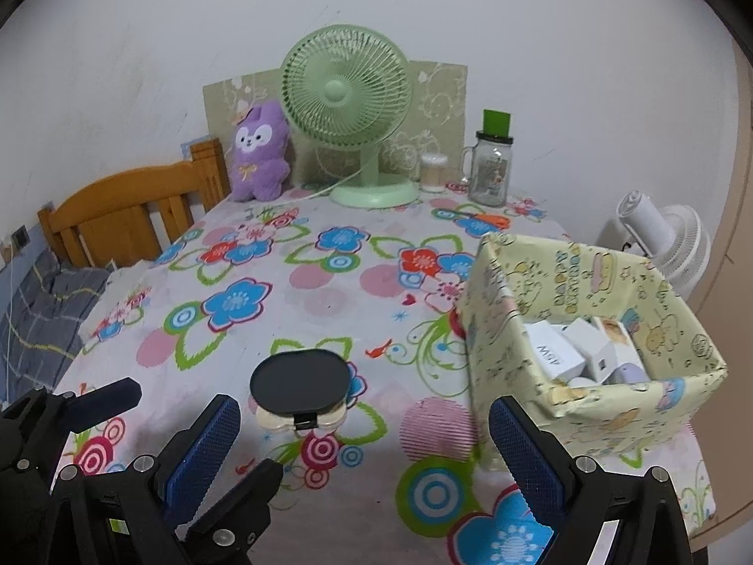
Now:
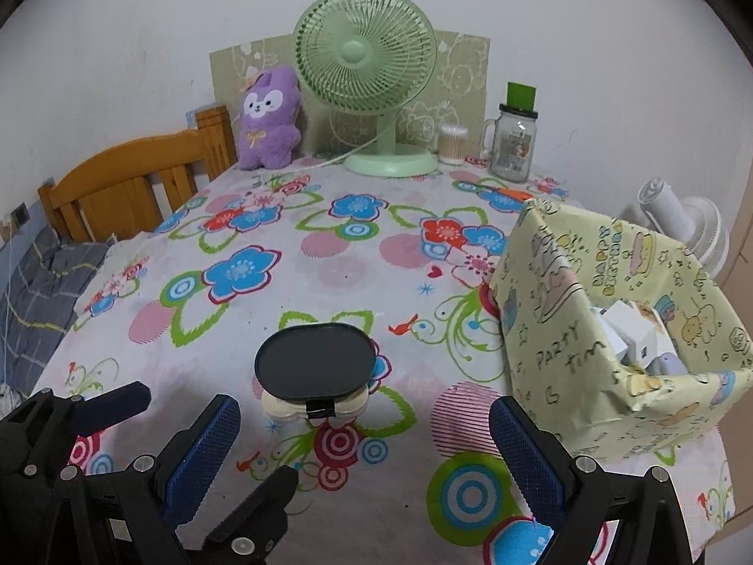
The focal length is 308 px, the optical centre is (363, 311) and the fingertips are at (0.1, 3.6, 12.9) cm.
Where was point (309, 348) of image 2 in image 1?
[296, 371]
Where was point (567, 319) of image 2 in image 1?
[506, 341]
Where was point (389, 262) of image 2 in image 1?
[368, 292]
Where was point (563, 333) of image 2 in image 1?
[502, 353]
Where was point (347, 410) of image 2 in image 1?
[328, 422]
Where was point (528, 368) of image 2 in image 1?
[482, 384]
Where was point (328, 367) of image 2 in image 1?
[311, 387]
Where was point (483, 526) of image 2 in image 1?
[447, 520]
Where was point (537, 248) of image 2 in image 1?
[488, 279]
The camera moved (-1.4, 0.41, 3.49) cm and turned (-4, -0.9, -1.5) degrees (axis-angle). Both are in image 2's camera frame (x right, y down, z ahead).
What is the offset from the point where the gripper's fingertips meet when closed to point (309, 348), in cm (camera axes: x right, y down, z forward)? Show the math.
In image 1: (296, 371)
Lens distortion: small
Corrected for the turn = (296, 371) rotated by (4, 0.9, 1.5) degrees = (301, 347)
Parallax in x = 301 - 309 = -8 px, too small to triangulate
Depth by eye ~ 18.5 cm
Right of the camera = (x - centre x) * depth / focal length = (309 - 363) * 18.5 / 308 = -3.2 cm
Down from the camera = (y - centre y) * depth / focal length = (348 - 311) * 18.5 / 308 = 2.2 cm
Offset = (right, down, depth) - fingertips = (-3.2, 2.2, 18.5) - (0.1, 3.6, 12.9) = (-3.3, -1.4, 5.6) cm
Between the fingers? no
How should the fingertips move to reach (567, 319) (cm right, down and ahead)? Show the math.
In image 1: (506, 341)
Lens distortion: too large to triangulate
Depth by eye ~ 11.8 cm
Right of the camera ~ 9.3 cm
Down from the camera ~ 0.4 cm
Offset = (right, down, depth) - fingertips = (9.3, 0.4, 11.8) - (0.1, 3.6, 12.9) = (9.2, -3.2, -1.1) cm
Between the fingers? no
